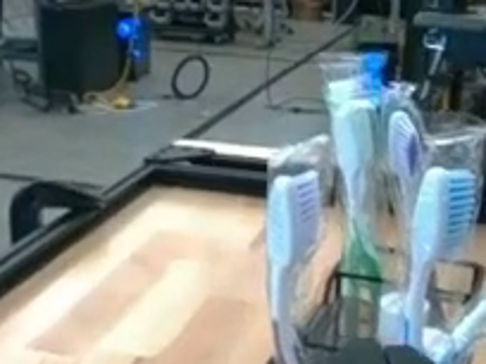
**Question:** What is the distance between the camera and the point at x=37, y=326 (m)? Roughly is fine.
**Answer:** Somewhere near 0.54 metres.

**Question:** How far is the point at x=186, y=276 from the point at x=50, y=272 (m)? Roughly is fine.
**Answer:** They're about 0.11 metres apart.

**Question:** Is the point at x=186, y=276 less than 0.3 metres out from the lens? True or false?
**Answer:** false

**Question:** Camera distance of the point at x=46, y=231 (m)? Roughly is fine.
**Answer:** Maybe 0.67 metres.

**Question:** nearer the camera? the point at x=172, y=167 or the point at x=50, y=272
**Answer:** I'd say the point at x=50, y=272.

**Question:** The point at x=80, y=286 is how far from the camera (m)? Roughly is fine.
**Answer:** Roughly 0.60 metres from the viewpoint.

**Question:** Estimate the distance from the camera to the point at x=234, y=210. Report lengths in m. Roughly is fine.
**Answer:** Its depth is about 0.76 metres.

